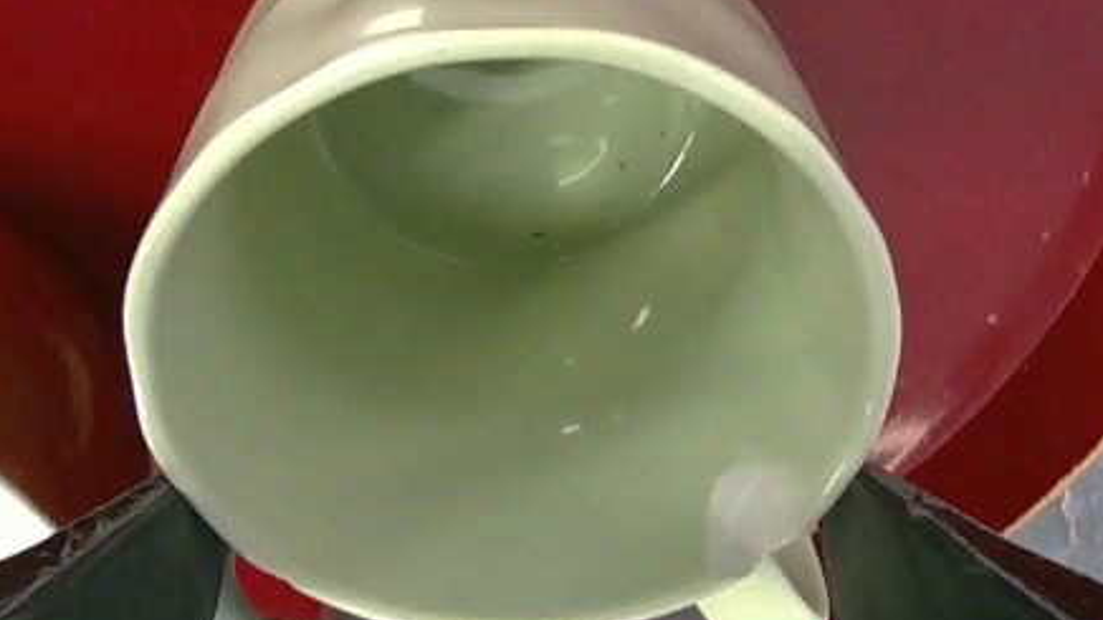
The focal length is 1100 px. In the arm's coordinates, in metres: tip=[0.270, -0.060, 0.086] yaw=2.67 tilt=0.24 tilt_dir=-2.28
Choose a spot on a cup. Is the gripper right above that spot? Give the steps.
Cup: at (512, 297)
Spot straight below the gripper: (512, 349)
Error right in the image ≈ 0.001 m
Error up in the image ≈ -0.002 m
Image right, in the arm's axes = (cos(yaw), sin(yaw)) = (cos(2.67), sin(2.67)) = (-0.891, 0.454)
Image up, in the arm's axes = (-sin(yaw), cos(yaw)) = (-0.454, -0.891)
Move = error right * image right + error up * image up = 0.001 * (-0.891, 0.454) + (-0.002) * (-0.454, -0.891) = (0.000, 0.002) m
Goal = tip + move = (0.270, -0.060) + (0.000, 0.002) = (0.270, -0.058) m
Length of the move = sqrt(0.000^2 + 0.002^2) = 0.002 m
Lined up (within 0.02 m)? 0.002 < 0.02, so yes
